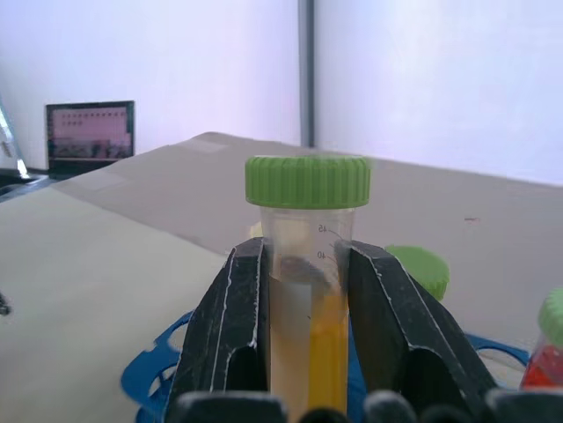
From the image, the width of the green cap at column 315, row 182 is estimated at 1.2 centimetres.
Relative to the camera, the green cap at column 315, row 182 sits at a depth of 8.0 centimetres.
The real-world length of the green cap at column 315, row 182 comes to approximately 3.1 centimetres.
